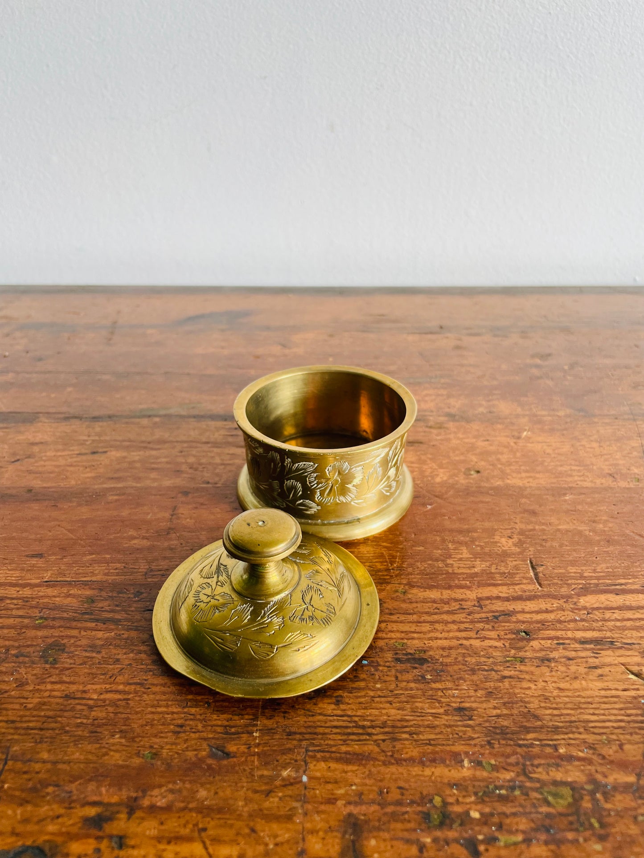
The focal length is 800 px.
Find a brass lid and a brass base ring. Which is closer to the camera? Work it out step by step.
Brass lid: at (266, 610), depth: about 29.5 cm
Brass base ring: at (342, 527), depth: about 35.7 cm
Comparison: 29.5 < 35.7
Closer: brass lid
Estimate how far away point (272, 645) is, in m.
0.287
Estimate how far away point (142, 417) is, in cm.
46.4
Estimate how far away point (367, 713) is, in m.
0.282
